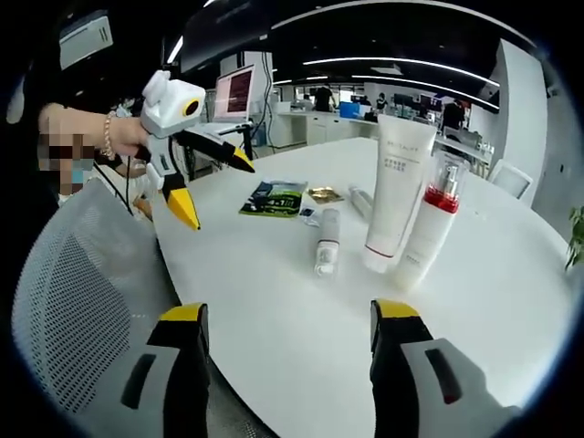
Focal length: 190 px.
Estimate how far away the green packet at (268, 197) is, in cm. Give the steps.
Actual size ≈ 11.5 cm
Endpoints: (249, 197), (301, 199)
Size in pixels = √((301 − 249)² + (199 − 197)²) = 52 px
Depth = focal length × actual size ÷ size in pixels = 190 × 11.5 ÷ 52 = 42.0 cm
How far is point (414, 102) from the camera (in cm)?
360.7
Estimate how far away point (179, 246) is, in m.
0.293
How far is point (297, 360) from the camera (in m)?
0.148
